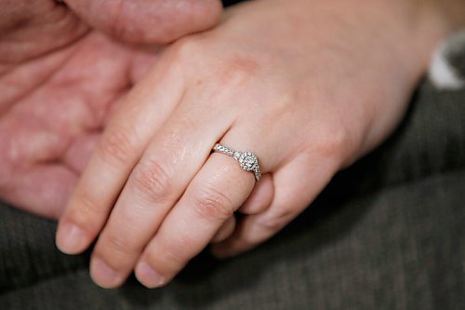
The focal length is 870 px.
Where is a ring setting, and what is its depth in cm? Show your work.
Position in the image: (242, 158)
Edge pixels: (215, 144), (260, 172)
Size in the image = √((260 - 215)² + (172 - 144)²) = 53 px
Actual size ≈ 1.8 cm
Depth = focal length · actual size / size in the image = 870 · 1.8 / 53 = 29.5 cm
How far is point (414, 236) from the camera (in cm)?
34.3
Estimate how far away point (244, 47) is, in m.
0.32
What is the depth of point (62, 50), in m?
0.35
